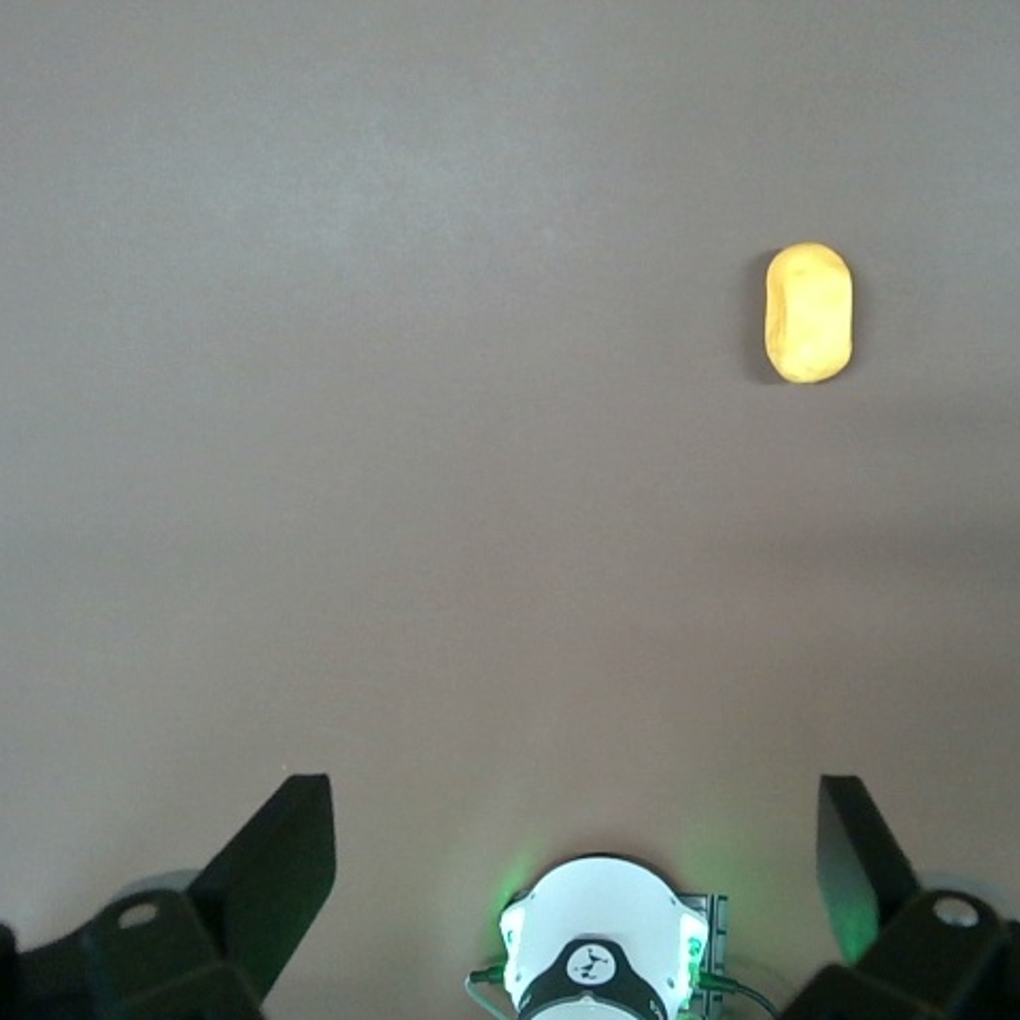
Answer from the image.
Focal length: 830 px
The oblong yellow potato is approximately 2.2 inches in width.
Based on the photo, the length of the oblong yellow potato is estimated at 3.6 inches.
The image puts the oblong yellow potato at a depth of 21.6 inches.
